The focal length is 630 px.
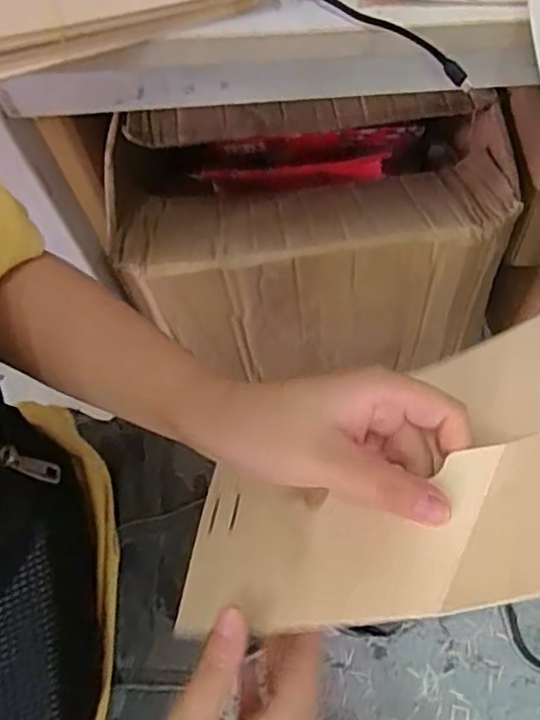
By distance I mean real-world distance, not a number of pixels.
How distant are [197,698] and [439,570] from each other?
0.392 feet

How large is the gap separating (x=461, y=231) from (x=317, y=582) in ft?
1.71

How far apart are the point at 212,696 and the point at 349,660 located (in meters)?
0.69

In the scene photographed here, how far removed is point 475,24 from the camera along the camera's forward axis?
435mm

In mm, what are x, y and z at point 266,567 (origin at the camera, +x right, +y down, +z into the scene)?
(2, 104, 339)

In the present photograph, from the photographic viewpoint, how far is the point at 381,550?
0.28 meters

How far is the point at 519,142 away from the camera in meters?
0.75

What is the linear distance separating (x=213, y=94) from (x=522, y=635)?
0.82 m

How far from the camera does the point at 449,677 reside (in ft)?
2.88

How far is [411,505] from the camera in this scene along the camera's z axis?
0.873ft

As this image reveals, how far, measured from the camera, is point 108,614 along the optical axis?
415 mm

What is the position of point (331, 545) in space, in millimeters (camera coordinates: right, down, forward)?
(33, 85, 308)

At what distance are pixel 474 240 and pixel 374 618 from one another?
0.55m

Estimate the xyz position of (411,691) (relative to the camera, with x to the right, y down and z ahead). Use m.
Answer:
(0.199, 0.436, 0.876)

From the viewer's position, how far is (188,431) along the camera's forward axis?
30.3 centimetres

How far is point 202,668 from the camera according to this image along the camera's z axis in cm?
29.7

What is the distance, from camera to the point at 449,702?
86.3cm
